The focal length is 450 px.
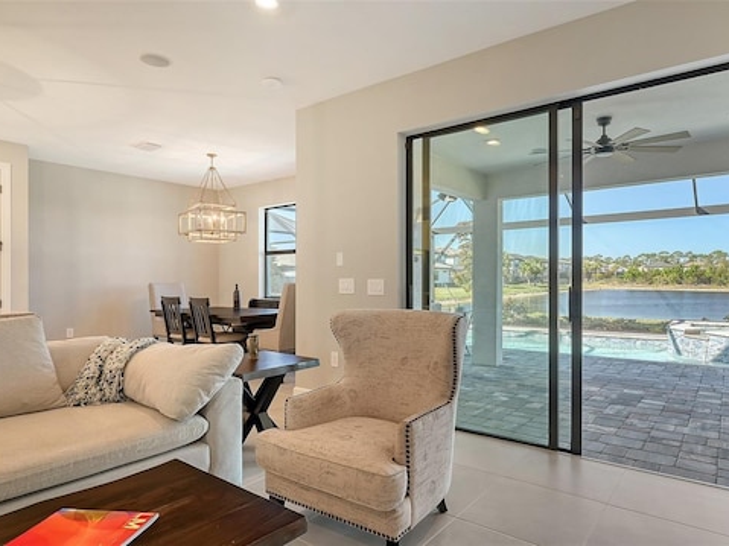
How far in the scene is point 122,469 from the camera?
6.44ft

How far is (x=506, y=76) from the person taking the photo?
3.00m

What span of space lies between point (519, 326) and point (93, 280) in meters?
5.99

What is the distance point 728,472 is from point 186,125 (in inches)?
206

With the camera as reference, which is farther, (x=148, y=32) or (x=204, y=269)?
(x=204, y=269)

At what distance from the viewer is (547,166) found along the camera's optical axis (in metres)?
2.97

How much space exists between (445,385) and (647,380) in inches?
120

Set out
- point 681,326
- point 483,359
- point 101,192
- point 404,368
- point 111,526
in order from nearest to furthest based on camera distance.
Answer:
point 111,526 < point 404,368 < point 483,359 < point 681,326 < point 101,192

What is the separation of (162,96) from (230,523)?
12.4 ft

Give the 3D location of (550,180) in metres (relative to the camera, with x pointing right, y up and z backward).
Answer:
(1.24, 0.62, -2.95)

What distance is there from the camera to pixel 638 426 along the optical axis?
330 centimetres

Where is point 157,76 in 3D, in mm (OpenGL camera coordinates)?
(-1587, 1517, -3619)

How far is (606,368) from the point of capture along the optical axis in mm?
4234

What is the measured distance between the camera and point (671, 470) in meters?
2.55

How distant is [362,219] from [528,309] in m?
1.52

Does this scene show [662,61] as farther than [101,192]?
No

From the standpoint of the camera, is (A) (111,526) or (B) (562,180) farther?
(B) (562,180)

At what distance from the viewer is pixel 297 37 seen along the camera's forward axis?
3.01 meters

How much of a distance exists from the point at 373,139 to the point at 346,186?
46 cm

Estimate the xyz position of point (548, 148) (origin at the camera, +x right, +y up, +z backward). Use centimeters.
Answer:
(124, 84, -297)

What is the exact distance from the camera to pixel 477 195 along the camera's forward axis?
344 cm

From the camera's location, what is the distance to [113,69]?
350 centimetres

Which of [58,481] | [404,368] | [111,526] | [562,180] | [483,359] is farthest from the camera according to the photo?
[483,359]
